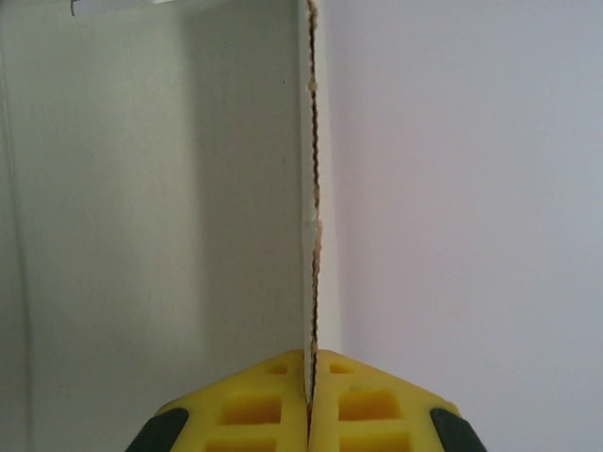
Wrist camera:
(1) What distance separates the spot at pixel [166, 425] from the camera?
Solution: 5.9 centimeters.
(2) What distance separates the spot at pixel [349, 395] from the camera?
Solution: 7.0 centimeters.
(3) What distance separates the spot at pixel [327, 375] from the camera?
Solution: 7.5 centimeters.
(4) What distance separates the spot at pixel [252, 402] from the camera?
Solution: 7.0 centimeters.
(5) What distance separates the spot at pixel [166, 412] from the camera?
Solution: 6.3 centimeters.
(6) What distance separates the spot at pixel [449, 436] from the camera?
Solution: 5.6 centimeters.
